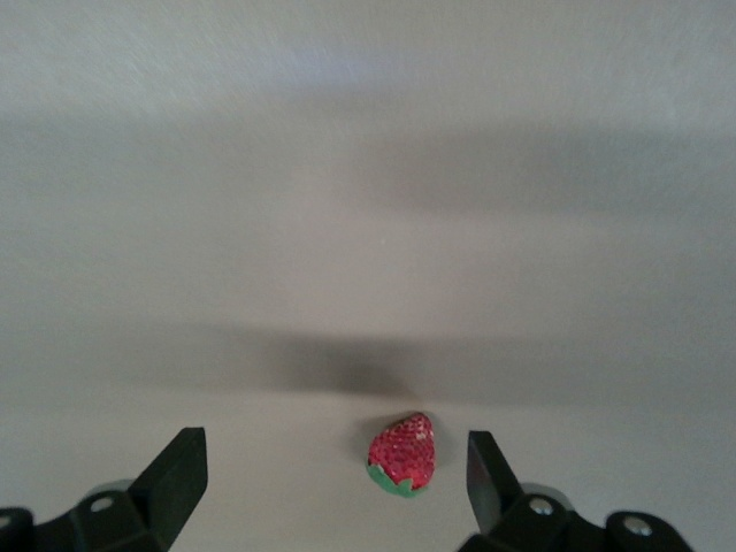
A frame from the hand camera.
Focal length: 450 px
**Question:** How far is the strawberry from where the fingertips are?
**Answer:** 47 millimetres.

